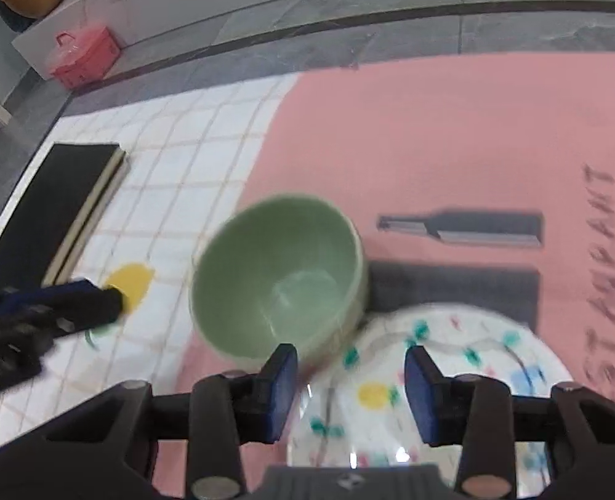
Tell me the distance from the viewpoint to the patterned plate seen at x=457, y=334.
A: 53.5 cm
B: 34.3 cm
C: 22.0 cm
D: 83.5 cm
C: 22.0 cm
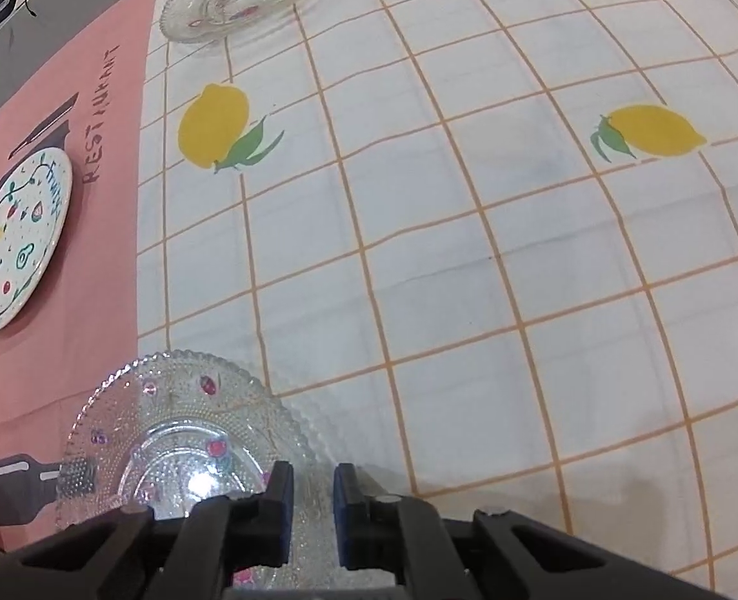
Tell me the distance from the viewpoint to the surface at x=462, y=407.
A: 8.1 cm
B: 4.1 cm
C: 16.1 cm
D: 32.2 cm
C: 16.1 cm
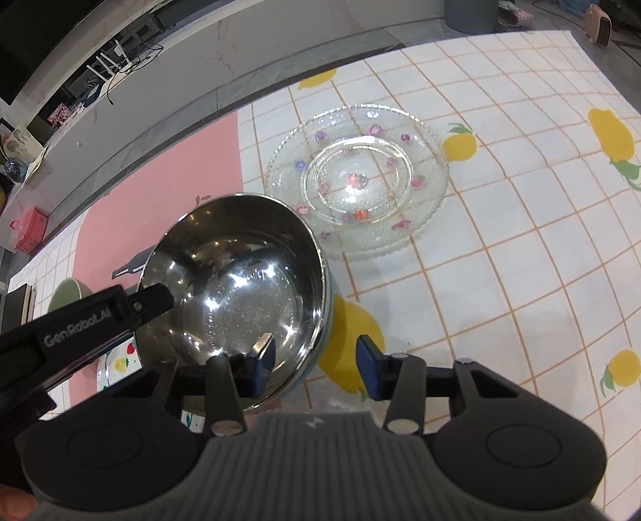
Tell me the distance from the viewpoint to the checked tablecloth seen at x=521, y=261.
A: 17.7 cm
B: 9.3 cm
A: 17.7 cm
